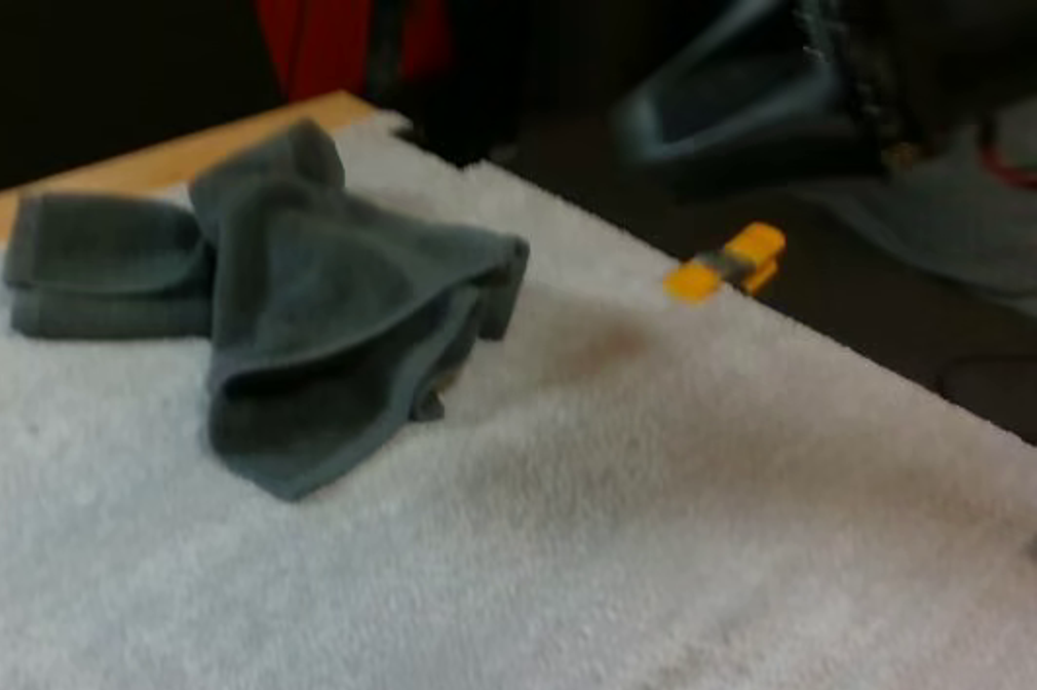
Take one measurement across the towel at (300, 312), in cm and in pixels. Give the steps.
True size ≈ 18.9 cm
Edge pixels: (93, 197), (437, 389)
Size in pixels = sqrt((437 - 93)^2 + (389 - 197)^2) = 394 px
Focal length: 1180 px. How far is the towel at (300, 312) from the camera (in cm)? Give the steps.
Distance = focal length * true size / size in pixels = 1180 * 18.9 / 394 = 56.6 cm
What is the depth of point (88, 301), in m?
0.543
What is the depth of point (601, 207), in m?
0.831
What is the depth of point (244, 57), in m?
0.885
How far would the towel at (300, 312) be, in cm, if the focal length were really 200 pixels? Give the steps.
Distance = focal length * true size / size in pixels = 200 * 18.9 / 394 = 9.6 cm
